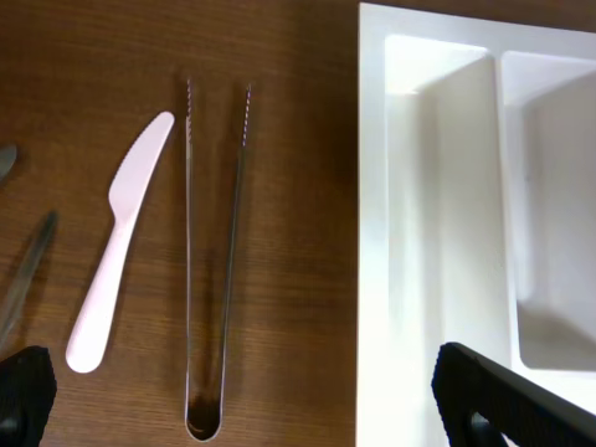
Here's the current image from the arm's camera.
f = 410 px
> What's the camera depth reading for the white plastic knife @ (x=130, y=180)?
about 10.3 inches
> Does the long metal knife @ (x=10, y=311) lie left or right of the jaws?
left
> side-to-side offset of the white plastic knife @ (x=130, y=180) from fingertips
2.9 inches to the left
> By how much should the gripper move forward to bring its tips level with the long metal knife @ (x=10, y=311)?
about 4.9 inches
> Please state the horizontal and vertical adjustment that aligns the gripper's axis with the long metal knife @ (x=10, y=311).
5.6 inches to the left, then 3.2 inches down
